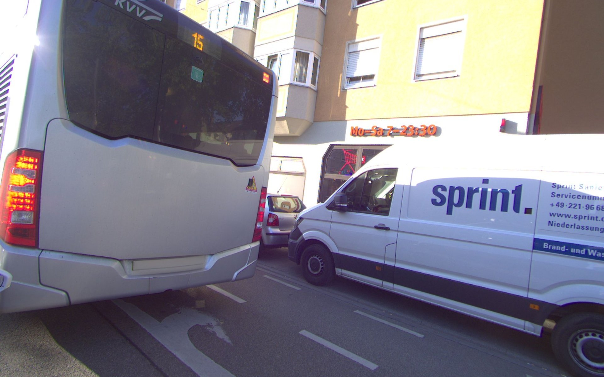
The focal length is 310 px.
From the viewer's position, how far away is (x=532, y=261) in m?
3.50

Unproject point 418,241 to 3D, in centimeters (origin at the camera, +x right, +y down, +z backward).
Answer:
(161, 60, -434)

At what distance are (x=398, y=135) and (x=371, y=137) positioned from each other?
35.6 inches

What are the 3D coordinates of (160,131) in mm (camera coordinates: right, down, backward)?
(-1298, -574, -2822)

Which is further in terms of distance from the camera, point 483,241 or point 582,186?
point 483,241

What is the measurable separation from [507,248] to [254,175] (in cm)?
312

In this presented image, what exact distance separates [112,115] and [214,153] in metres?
1.01

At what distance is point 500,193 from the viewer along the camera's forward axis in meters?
3.78

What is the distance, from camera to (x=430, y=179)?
14.2 feet

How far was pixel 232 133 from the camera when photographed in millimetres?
3452

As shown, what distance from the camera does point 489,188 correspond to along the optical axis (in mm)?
3879

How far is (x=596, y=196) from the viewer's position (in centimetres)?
327

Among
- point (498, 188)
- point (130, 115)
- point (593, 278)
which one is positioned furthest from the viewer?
point (498, 188)

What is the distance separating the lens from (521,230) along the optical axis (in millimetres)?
3635

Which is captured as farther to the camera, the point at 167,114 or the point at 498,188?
the point at 498,188

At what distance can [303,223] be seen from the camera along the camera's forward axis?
18.6 ft

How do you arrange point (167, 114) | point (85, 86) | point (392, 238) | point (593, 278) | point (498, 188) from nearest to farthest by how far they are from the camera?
point (85, 86) < point (167, 114) < point (593, 278) < point (498, 188) < point (392, 238)

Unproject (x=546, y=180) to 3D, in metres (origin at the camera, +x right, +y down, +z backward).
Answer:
(2.78, -0.18, -3.54)

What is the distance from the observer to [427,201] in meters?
4.33

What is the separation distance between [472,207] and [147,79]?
3.87 metres

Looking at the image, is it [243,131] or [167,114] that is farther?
[243,131]

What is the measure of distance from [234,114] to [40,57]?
1656 millimetres

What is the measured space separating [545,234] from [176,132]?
4.10 meters
